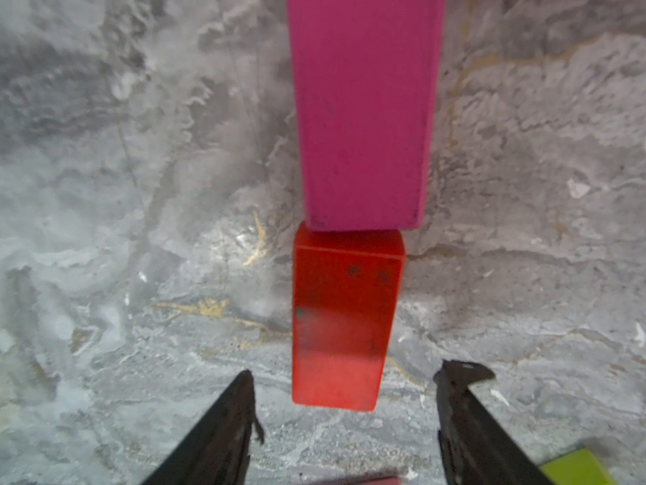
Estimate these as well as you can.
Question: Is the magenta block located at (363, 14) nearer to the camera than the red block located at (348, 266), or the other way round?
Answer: magenta block

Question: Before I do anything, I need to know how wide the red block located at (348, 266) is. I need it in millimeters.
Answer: 27

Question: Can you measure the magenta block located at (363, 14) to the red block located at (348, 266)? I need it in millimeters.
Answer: 49

